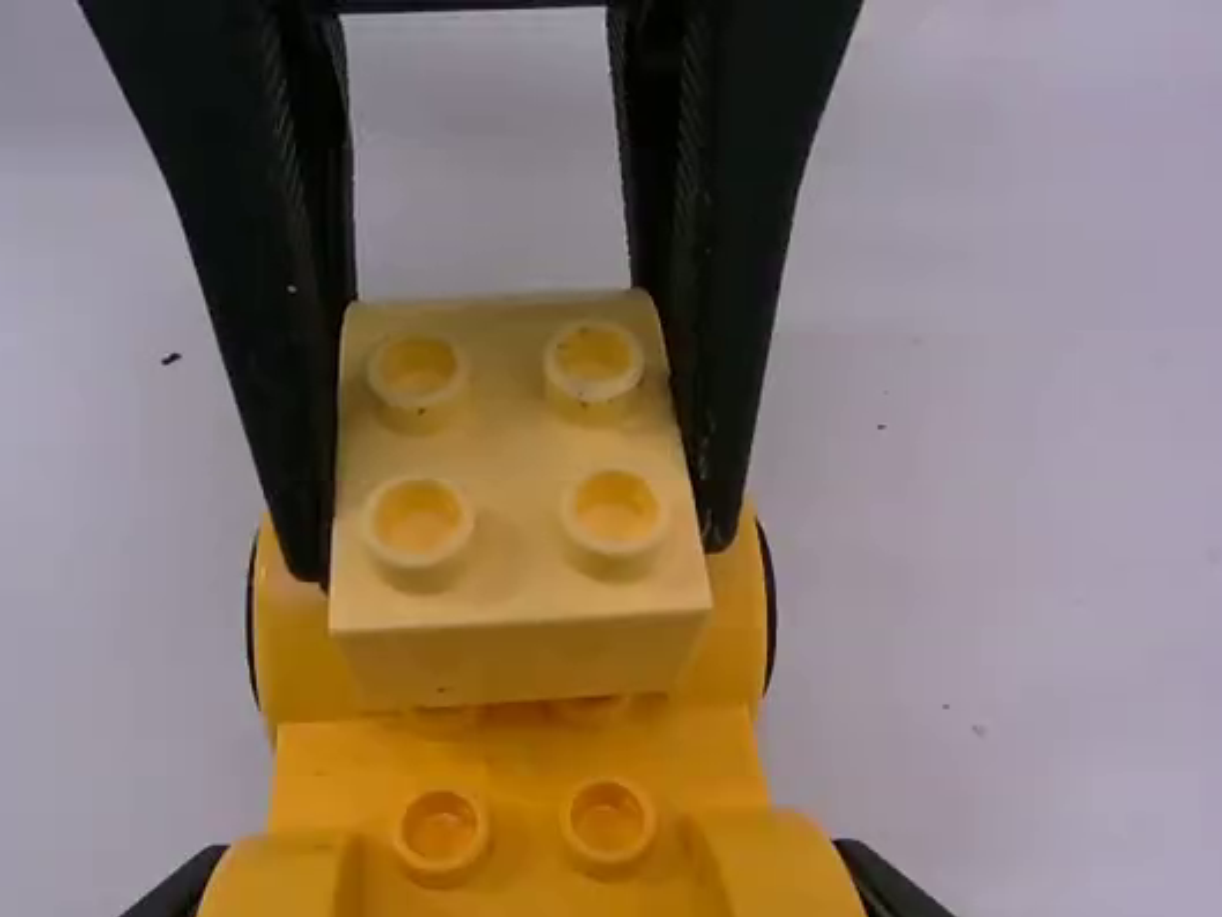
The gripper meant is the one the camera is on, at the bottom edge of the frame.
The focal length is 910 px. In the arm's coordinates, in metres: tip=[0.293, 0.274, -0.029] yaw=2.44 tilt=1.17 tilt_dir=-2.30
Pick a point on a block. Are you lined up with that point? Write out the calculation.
Block: pixel (518, 560)
Spot straight below the gripper: (545, 897)
Error right in the image ≈ -0.003 m
Error up in the image ≈ 0.018 m
Image right, in the arm's axes = (cos(yaw), sin(yaw)) = (cos(2.44), sin(2.44)) = (-0.764, 0.645)
Image up, in the arm's axes = (-sin(yaw), cos(yaw)) = (-0.645, -0.764)
Move = error right × image right + error up × image up = -0.003 × (-0.764, 0.645) + 0.018 × (-0.645, -0.764) = (-0.009, -0.016) m
Target = tip + move = (0.293, 0.274) + (-0.009, -0.016) = (0.284, 0.258) m
Length of the move = √((-0.009)² + (-0.016)²) = 0.018 m
Lined up (within 0.02 m)? 0.018 < 0.02, so yes
